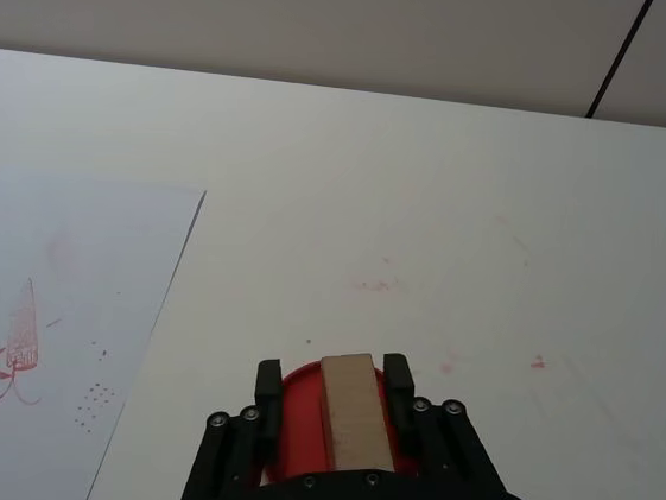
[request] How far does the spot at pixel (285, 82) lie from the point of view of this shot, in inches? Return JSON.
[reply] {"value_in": 15.0}
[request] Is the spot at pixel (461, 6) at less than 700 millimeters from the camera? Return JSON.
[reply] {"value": true}
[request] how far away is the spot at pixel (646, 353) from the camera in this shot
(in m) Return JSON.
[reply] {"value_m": 0.234}
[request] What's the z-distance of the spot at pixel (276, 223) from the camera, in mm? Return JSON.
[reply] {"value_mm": 271}
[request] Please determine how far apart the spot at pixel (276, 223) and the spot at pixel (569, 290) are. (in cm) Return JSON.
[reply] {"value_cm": 16.7}
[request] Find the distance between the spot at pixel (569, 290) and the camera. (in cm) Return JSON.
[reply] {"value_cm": 25.5}
